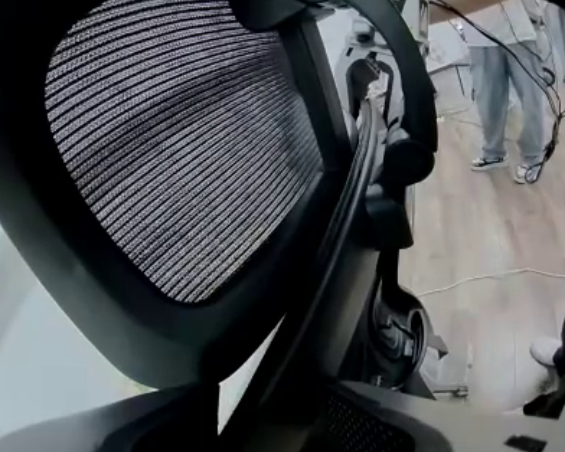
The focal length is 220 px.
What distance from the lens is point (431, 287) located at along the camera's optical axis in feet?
3.346

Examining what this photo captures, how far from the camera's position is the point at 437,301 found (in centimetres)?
94.8

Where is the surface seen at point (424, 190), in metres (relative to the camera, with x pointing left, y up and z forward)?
(-1.070, 0.303, 1.530)

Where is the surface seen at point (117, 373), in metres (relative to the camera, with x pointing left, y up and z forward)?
(0.690, -0.579, 0.622)

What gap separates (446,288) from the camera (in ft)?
3.147

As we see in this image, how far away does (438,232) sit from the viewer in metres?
1.214

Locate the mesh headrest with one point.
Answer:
(170, 147)

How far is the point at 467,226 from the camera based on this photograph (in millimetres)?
1100

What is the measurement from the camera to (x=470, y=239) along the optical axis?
103.2 centimetres

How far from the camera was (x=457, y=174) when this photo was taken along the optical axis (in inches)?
56.03

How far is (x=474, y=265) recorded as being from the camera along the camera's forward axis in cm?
92.6

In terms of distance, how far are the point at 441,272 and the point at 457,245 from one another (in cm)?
20.3
